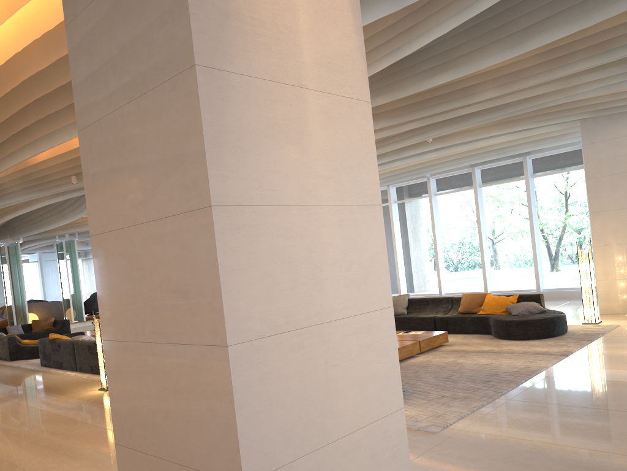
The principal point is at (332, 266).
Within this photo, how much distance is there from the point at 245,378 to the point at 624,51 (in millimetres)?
5997

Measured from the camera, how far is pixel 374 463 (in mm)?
3093

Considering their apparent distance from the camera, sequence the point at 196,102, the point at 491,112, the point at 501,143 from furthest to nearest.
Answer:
the point at 501,143 → the point at 491,112 → the point at 196,102

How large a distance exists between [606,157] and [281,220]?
29.2ft

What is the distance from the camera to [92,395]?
7.84 metres

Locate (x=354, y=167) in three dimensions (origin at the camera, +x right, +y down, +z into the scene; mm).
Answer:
(127, -573, 3145)

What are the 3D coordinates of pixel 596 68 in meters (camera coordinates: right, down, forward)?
(3.40, -2.55, 6.98)

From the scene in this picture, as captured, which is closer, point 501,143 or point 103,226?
point 103,226

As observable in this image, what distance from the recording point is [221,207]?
8.01ft

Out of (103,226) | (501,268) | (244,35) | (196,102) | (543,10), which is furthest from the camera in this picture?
(501,268)

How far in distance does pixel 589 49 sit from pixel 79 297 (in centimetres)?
2003

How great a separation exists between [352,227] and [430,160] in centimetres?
1135

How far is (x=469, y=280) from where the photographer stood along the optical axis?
14.7 m

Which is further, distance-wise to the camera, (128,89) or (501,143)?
(501,143)

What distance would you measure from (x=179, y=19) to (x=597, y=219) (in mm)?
9318

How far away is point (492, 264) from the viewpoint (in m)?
14.2

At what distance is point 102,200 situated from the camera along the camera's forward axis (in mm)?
3096

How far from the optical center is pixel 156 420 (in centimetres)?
290

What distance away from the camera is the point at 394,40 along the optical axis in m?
5.41

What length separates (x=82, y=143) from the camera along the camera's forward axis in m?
3.20

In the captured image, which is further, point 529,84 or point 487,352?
point 487,352

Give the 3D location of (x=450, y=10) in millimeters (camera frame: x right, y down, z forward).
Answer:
(1039, -2251, 4778)

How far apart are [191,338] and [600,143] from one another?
9405 mm
